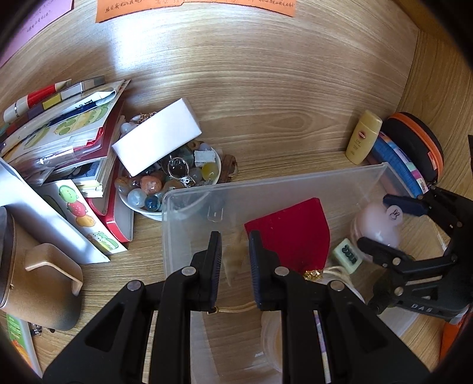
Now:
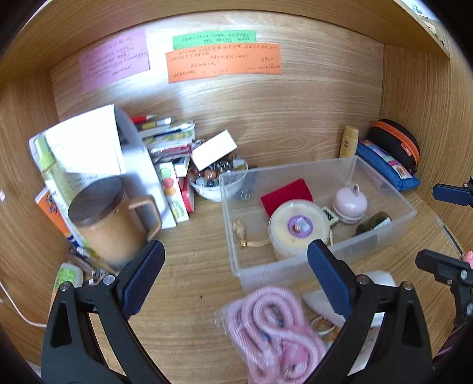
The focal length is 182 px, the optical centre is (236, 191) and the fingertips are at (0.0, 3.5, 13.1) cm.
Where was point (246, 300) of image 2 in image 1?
out of view
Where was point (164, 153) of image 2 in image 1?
[55, 162]
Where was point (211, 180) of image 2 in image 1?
[152, 196]
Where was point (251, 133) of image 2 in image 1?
[230, 103]
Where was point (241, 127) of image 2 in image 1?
[215, 93]
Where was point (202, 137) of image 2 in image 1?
[144, 111]
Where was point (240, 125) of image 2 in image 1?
[213, 88]
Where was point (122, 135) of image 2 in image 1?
out of view
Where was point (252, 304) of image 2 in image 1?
out of view
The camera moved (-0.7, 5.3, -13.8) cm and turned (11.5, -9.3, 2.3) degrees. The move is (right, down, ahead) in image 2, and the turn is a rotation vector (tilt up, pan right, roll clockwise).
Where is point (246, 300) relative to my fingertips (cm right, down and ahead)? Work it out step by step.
Same point in image 1: out of view, so can't triangulate
Depth ≈ 16.1 cm
Right of the camera ≈ 1.1 cm
Down from the camera ≈ 11.2 cm
Offset = (right, down, depth) - fingertips = (1.1, 11.2, 16.1) - (0.0, 3.5, 13.1) = (1.1, 7.7, 3.0) cm
If I closed now, would that point be between the fingertips? no
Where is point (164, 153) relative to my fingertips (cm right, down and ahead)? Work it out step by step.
Same point in image 1: (55, 162)
Lens distortion: too large to triangulate
Depth ≈ 22.6 cm
Right of the camera ≈ -9.6 cm
Down from the camera ≈ -5.1 cm
Offset = (right, down, depth) - fingertips = (-9.6, -5.1, 22.6) - (0.0, 3.5, 13.1) = (-9.6, -8.6, 9.5) cm
If I closed now, would that point be between the fingertips? no
